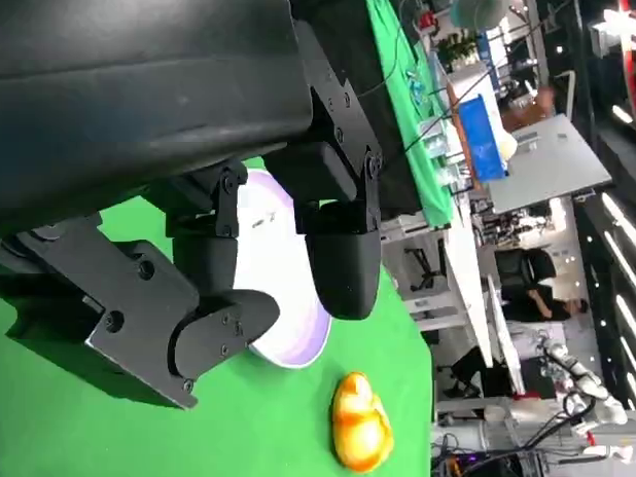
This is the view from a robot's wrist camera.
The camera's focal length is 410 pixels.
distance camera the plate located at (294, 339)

Around 40.3 cm.

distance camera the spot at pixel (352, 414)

Around 42.9 cm.

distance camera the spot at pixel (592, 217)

Around 494.4 cm.

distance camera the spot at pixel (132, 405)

Around 24.1 cm.

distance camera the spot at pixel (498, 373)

Around 284.1 cm.

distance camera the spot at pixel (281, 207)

Around 46.2 cm.

